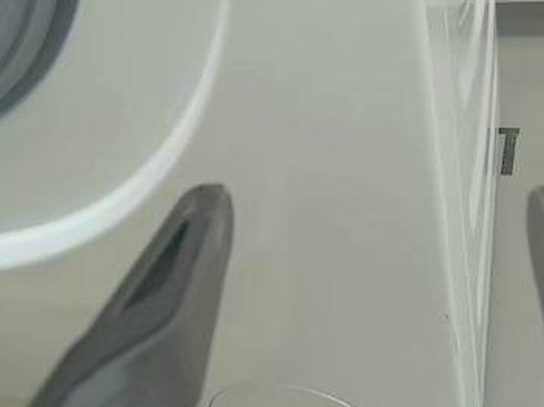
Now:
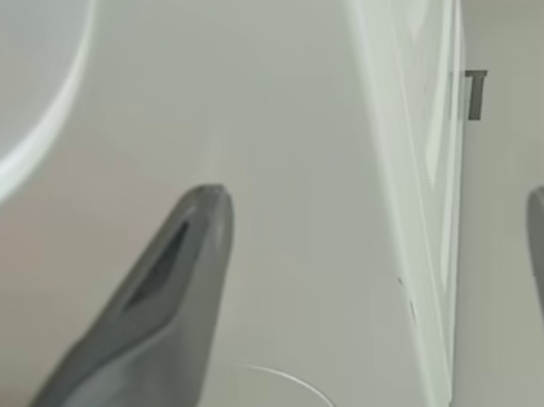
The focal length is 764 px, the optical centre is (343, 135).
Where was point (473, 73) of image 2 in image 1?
[506, 130]
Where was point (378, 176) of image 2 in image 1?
[437, 225]
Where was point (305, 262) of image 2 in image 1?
[366, 297]
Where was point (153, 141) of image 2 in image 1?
[246, 185]
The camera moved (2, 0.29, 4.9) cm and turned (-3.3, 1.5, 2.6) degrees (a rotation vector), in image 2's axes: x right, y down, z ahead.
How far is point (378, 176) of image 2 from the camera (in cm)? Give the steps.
In image 1: (437, 225)
Lens distortion: small
Without the rotation = (437, 225) rotated by (3.3, -1.5, -2.6) degrees = (419, 177)
Parallax in x = 419 - 378 = 41 px
Pixels from centre = 419 - 343 = 76 px
Depth = (focal length * move right - pixels from centre * move ahead) / parallax = (764 * 2 - 76 * 4.9) / 41 = (1528 - 372.4) / 41 = 1155.6 / 41 = 28.2 cm
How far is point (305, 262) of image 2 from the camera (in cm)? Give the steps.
In image 1: (366, 297)
Lens distortion: small
Without the rotation = (366, 297) rotated by (3.3, -1.5, -2.6) degrees = (352, 251)
Parallax in x = 352 - 305 = 47 px
Pixels from centre = 352 - 343 = 9 px
Depth = (focal length * move right - pixels from centre * move ahead) / parallax = (764 * 2 - 9 * 4.9) / 47 = (1528 - 44.1) / 47 = 1483.9 / 47 = 31.6 cm
